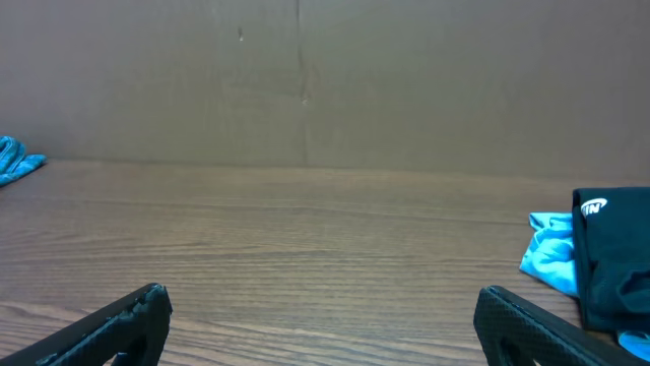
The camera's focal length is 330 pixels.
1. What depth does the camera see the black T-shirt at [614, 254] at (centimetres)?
~29.3 cm.
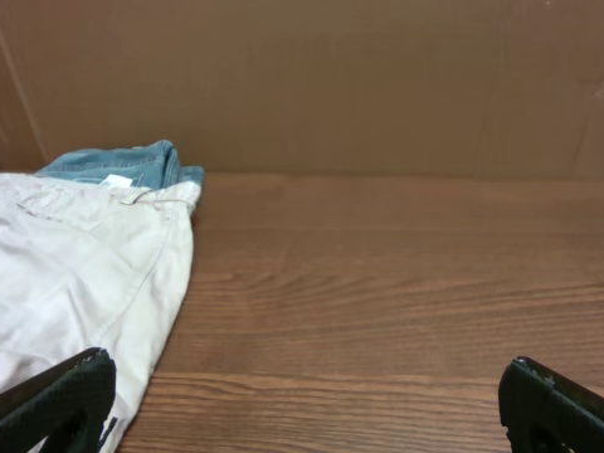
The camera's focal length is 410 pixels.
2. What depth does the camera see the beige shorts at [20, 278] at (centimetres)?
~34.4 cm.
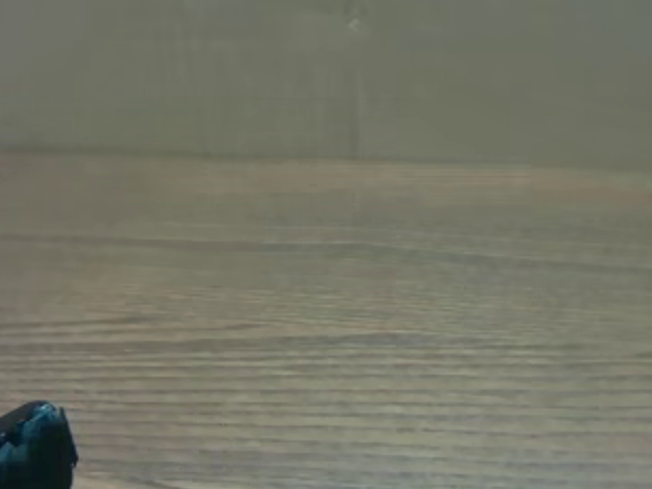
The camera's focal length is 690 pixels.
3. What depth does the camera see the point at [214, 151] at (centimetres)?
~67.6 cm.
